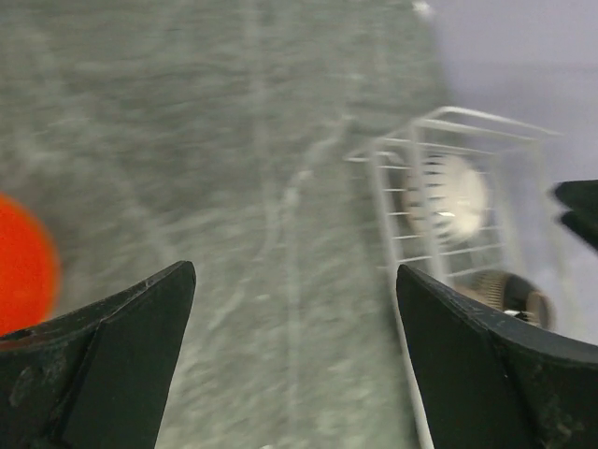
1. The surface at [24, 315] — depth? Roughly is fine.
21 cm
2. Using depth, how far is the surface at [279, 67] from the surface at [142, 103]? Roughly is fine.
16 cm
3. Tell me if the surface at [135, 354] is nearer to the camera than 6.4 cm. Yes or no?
No
